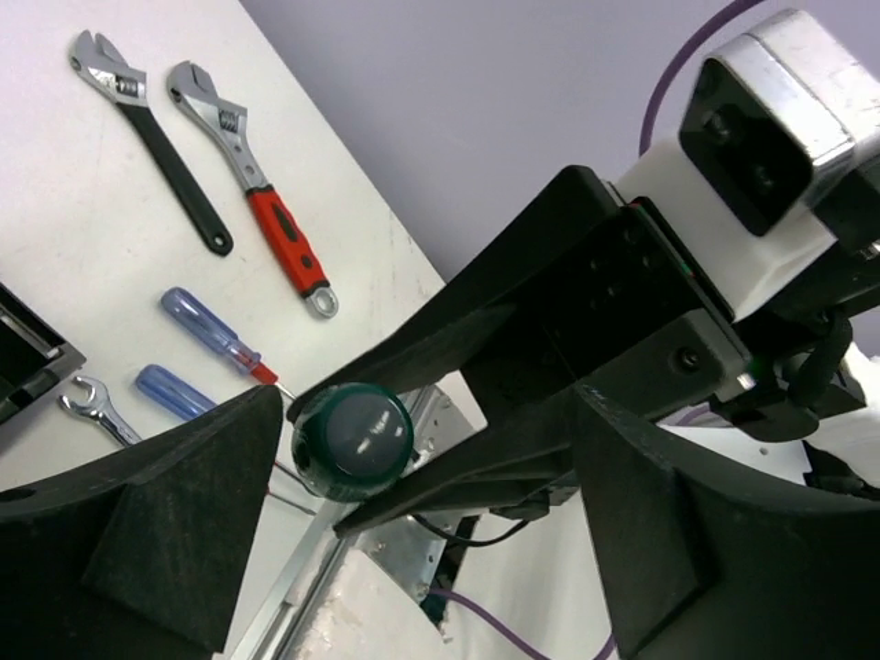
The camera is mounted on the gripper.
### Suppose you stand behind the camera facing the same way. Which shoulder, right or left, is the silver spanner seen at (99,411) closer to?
Left.

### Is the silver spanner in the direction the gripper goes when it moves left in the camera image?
Yes.

